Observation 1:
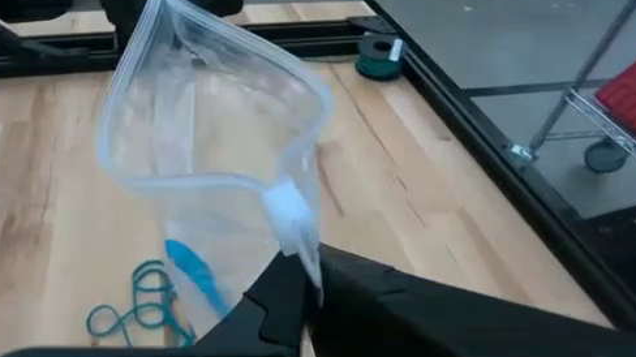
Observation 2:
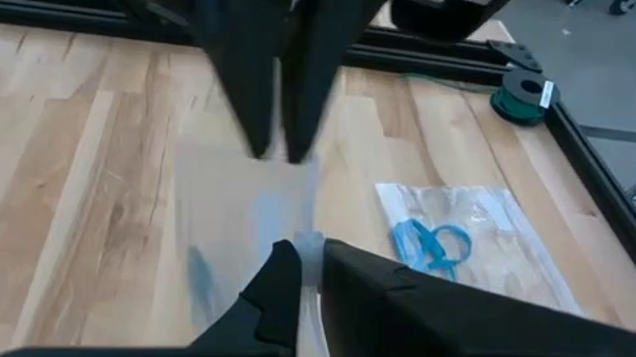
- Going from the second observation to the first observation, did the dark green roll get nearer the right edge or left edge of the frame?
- Left edge.
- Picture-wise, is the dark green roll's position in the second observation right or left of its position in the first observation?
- Right.
